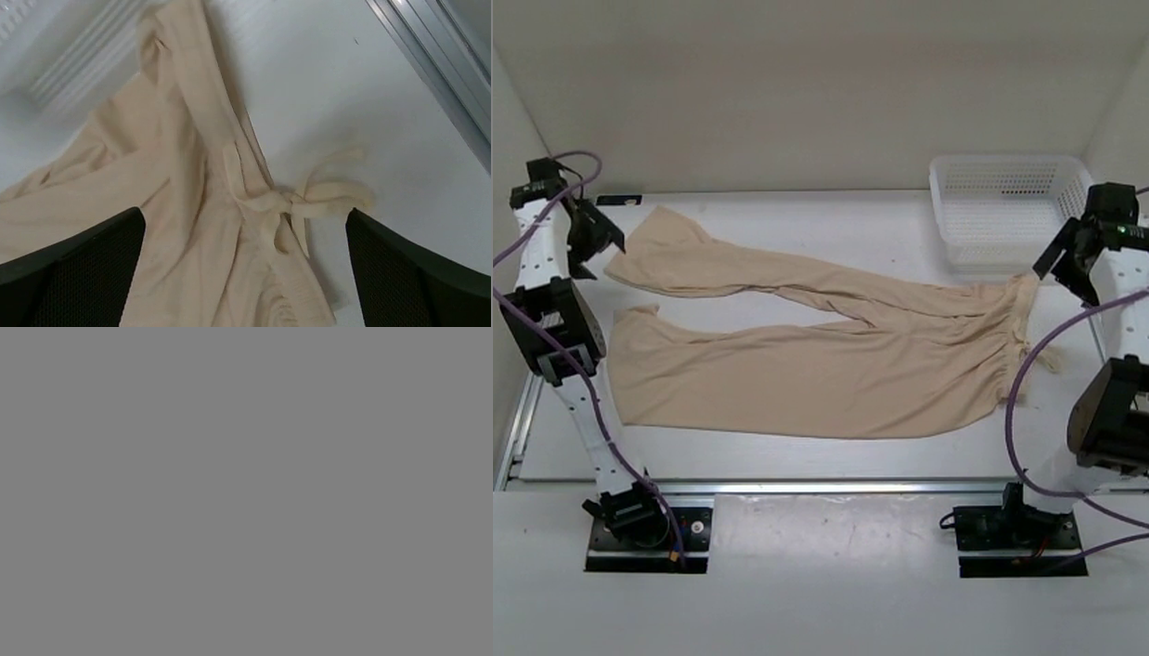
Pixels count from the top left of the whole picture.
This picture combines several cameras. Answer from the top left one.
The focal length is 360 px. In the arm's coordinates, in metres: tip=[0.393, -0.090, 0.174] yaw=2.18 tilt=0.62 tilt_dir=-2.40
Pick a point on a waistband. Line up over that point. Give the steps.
Waistband: at (201, 80)
Going straight down, the gripper lands at: (270, 144)
Error right in the picture ~ -0.057 m
Error up in the picture ~ 0.052 m
Picture right, in the arm's axes = (cos(yaw), sin(yaw)) = (cos(2.18), sin(2.18)) = (-0.572, 0.820)
Picture up, in the arm's axes = (-sin(yaw), cos(yaw)) = (-0.820, -0.572)
Move = error right * picture right + error up * picture up = -0.057 * (-0.572, 0.820) + 0.052 * (-0.820, -0.572) = (-0.010, -0.076) m
New position = tip + move = (0.393, -0.090) + (-0.010, -0.076) = (0.383, -0.166) m
Distance to move = sqrt((-0.010)**2 + (-0.076)**2) = 0.077 m
Lined up already (within 0.02 m)? 0.077 >= 0.02, so no
